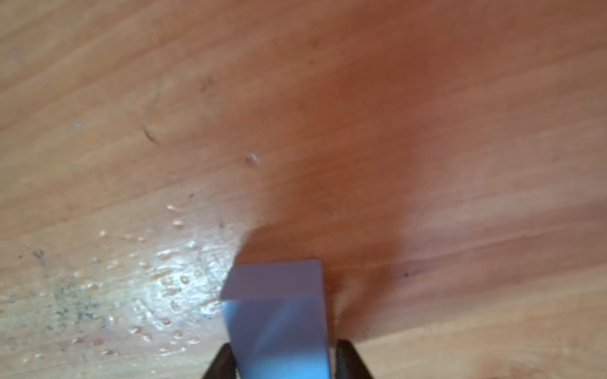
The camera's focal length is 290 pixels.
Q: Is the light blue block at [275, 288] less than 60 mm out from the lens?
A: No
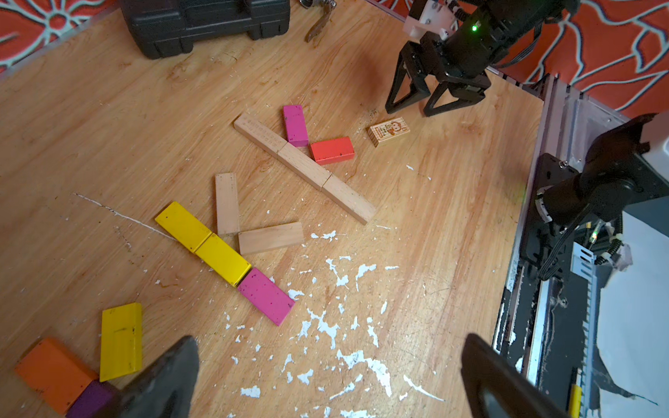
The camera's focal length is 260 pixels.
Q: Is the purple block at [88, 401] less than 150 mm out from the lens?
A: No
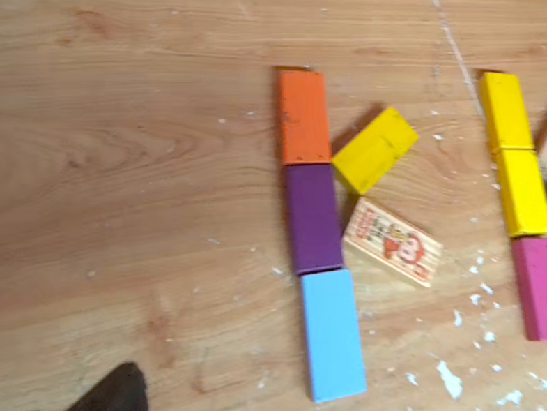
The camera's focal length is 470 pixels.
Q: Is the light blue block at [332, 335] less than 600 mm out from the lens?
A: Yes
